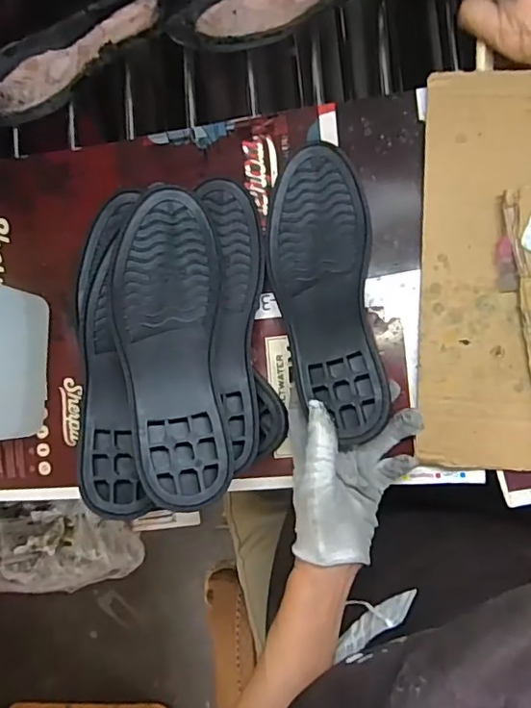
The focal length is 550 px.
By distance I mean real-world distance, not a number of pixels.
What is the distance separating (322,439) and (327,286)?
0.13 meters

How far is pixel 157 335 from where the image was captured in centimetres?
41.5

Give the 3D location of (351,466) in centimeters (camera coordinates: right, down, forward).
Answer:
(6.8, 8.9, 43.2)

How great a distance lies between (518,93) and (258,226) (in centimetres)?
23.6

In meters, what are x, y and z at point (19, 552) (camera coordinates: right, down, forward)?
(-0.508, 0.411, 1.129)

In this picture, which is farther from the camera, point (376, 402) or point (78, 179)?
point (78, 179)

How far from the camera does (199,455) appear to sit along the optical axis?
40.4 centimetres

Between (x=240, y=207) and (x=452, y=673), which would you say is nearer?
(x=452, y=673)

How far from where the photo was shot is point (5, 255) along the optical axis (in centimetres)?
53.1

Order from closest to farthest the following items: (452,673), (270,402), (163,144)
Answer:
1. (452,673)
2. (270,402)
3. (163,144)

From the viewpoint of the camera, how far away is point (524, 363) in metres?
0.42

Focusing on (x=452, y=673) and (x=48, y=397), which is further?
(x=48, y=397)

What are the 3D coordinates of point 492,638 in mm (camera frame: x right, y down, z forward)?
(99, 124, 238)

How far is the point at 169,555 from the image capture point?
1.32m

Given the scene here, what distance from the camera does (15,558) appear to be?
3.730 feet

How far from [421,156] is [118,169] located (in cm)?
27.2

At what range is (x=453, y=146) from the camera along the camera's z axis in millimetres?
437

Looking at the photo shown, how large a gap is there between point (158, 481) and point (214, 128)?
1.033 ft

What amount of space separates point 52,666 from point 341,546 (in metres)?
1.39

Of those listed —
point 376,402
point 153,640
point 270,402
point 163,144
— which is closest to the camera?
point 376,402

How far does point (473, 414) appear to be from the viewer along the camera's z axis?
0.43 metres

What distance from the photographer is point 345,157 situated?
1.516ft

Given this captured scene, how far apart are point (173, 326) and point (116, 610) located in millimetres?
1184
